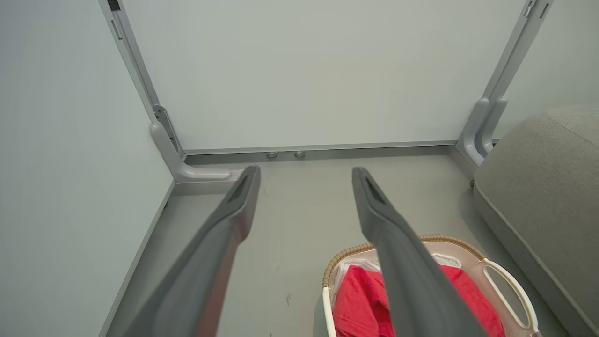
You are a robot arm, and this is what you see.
pixel x=68, y=243 depth (from camera) (cm)	32.0
pixel x=152, y=114 → pixel x=213, y=95 length (cm)	17.1
pixel x=464, y=64 z distance from camera (cm)	63.0
